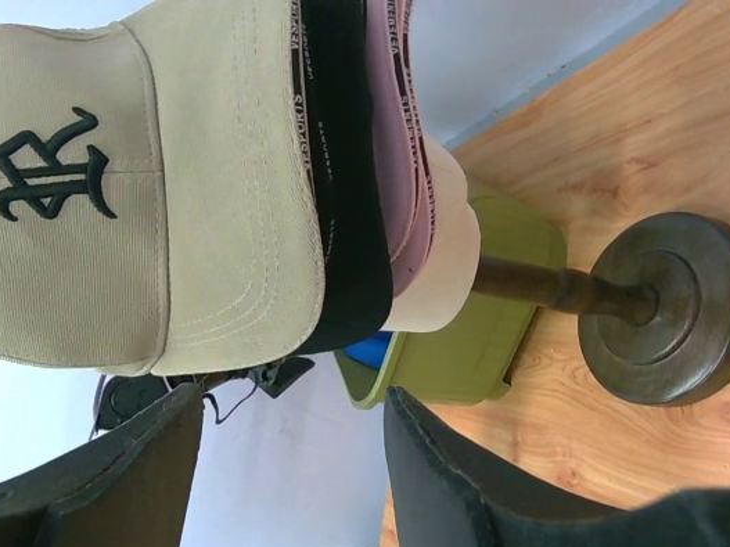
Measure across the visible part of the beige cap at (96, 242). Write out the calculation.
Real span ≈ 15.8 cm
Edge pixels: (72, 31), (112, 371)
Apparent span = sqrt((112 - 72)^2 + (371 - 31)^2) = 342 px
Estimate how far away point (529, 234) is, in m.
0.547
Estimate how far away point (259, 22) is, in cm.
17.5
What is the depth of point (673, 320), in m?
0.398
